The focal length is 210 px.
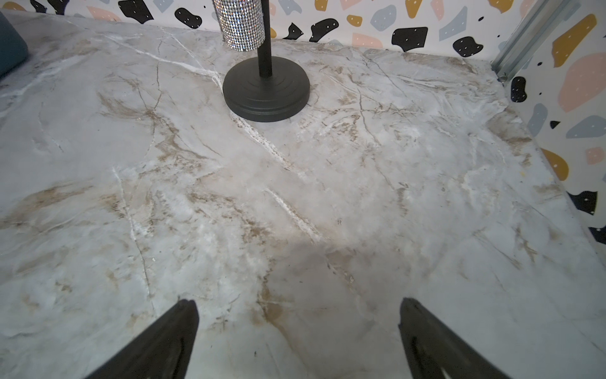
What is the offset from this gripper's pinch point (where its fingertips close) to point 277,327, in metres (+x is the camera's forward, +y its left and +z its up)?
(0.056, 0.015, -0.042)

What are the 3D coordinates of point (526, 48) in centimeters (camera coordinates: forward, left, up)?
(33.6, -36.3, 20.7)

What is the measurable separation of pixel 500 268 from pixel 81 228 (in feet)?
1.17

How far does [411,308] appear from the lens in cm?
9.0

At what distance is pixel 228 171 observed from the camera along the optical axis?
0.22 meters

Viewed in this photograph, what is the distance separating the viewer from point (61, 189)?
0.20 m

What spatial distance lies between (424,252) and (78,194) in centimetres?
32.0

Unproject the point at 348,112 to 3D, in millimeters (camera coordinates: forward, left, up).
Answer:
(269, -63, 89)

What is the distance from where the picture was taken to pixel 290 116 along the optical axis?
10.30 inches

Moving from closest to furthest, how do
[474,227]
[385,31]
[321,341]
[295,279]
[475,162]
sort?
[321,341] < [295,279] < [474,227] < [475,162] < [385,31]

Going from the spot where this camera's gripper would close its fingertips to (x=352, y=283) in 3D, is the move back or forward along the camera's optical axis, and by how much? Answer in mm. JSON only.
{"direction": "forward", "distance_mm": 72}

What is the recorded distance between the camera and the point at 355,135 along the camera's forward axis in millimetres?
249

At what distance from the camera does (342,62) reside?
32.9 cm

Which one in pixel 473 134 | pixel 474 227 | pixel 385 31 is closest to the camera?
pixel 474 227

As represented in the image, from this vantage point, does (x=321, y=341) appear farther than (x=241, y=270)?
No

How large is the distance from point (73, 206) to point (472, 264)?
1.163 feet

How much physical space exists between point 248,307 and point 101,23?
51.2 cm

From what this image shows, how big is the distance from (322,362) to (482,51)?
0.51 m

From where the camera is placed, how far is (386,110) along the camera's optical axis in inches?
10.79

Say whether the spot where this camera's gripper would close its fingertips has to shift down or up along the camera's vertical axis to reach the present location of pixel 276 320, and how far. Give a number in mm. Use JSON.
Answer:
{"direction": "down", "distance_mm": 38}

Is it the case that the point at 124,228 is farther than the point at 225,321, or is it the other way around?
the point at 124,228

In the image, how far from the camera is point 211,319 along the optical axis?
0.499 feet

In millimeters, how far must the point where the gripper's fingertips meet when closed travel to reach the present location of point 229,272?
93

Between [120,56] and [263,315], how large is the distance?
1.315 feet

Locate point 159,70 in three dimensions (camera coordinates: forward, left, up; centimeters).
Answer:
(30.4, 19.9, 15.7)

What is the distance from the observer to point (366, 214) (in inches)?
7.78

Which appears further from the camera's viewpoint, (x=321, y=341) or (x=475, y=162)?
(x=475, y=162)
